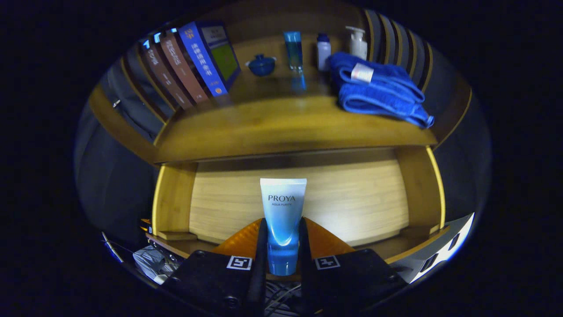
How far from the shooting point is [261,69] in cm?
27.2

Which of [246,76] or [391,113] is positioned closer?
[391,113]

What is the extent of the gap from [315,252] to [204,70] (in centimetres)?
35.7

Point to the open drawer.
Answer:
[340,200]

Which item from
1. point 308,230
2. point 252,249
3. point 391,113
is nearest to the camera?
point 252,249

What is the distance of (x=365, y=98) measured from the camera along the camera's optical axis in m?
0.17

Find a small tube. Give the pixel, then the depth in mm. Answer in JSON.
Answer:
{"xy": [283, 215], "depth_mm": 126}

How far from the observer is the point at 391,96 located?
155 mm

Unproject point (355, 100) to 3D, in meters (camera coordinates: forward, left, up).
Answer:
(0.185, -0.111, 0.115)

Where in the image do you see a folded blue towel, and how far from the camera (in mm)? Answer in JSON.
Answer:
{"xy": [378, 90], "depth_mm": 157}

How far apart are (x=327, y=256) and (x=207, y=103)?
36.8cm

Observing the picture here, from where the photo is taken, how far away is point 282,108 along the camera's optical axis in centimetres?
23.0

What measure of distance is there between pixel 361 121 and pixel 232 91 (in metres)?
0.28

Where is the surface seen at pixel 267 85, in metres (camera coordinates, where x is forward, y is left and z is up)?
(0.270, 0.037, 0.197)

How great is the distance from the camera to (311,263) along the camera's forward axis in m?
0.06

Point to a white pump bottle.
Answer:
[357,42]

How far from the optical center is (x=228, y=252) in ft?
0.24

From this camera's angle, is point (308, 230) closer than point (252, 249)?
No

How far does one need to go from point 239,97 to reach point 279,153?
0.18m

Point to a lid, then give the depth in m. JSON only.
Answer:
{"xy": [261, 62], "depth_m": 0.254}

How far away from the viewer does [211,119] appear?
24.2 cm

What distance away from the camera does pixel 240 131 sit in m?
0.22

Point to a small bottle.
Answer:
(323, 50)
